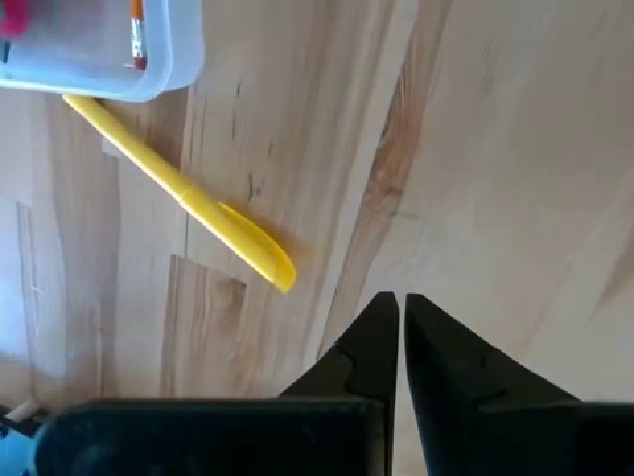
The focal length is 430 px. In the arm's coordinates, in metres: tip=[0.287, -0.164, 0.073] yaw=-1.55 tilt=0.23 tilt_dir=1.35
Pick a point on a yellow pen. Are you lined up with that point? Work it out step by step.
Yellow pen: pixel (180, 192)
Spot straight below the gripper: (432, 235)
Offset right in the image ~ -0.117 m
Offset up in the image ~ 0.015 m
Image right, in the arm's axes = (cos(yaw), sin(yaw)) = (cos(-1.55), sin(-1.55)) = (0.021, -1.000)
Image up, in the arm's axes = (-sin(yaw), cos(yaw)) = (1.000, 0.021)
Move = offset right * image right + offset up * image up = -0.117 * (0.021, -1.000) + 0.015 * (1.000, 0.021) = (0.013, 0.117) m
Target = tip + move = (0.287, -0.164) + (0.013, 0.117) = (0.300, -0.047) m
Distance to move = sqrt(0.013**2 + 0.117**2) = 0.118 m
Lined up (within 0.02 m)? 0.118 >= 0.02, so no
